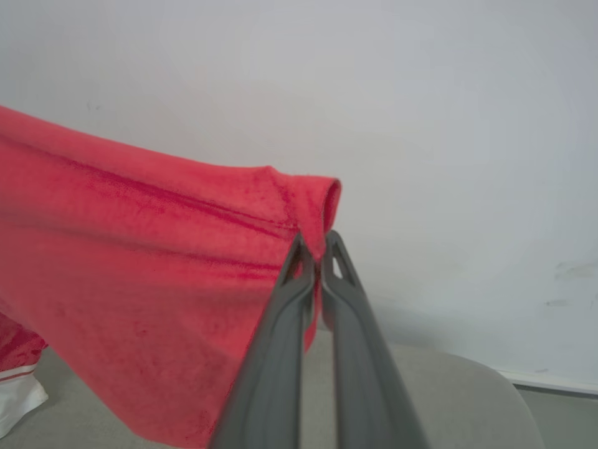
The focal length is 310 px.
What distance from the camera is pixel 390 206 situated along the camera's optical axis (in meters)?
0.438

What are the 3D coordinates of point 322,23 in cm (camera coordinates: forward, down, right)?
(29.8, -20.2, 2.3)

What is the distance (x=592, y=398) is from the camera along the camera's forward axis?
0.592 meters

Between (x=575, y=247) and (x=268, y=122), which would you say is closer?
(x=268, y=122)

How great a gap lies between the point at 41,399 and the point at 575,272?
78.3 cm

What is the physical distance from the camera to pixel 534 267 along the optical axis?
19.03 inches

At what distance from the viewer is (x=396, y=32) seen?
29.4 centimetres

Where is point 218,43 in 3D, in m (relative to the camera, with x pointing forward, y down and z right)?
(0.323, -0.193, -0.086)

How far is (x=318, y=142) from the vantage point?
0.382m

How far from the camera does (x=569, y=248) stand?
0.445m

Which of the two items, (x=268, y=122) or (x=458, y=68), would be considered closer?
(x=458, y=68)

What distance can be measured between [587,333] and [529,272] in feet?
0.751

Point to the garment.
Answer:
(121, 262)

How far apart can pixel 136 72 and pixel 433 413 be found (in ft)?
1.828

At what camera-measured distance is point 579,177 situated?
1.198ft

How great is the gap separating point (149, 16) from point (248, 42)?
107 mm

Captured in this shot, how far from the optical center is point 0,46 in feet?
1.171

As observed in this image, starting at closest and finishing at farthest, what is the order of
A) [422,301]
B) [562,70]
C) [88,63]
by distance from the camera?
[562,70]
[88,63]
[422,301]
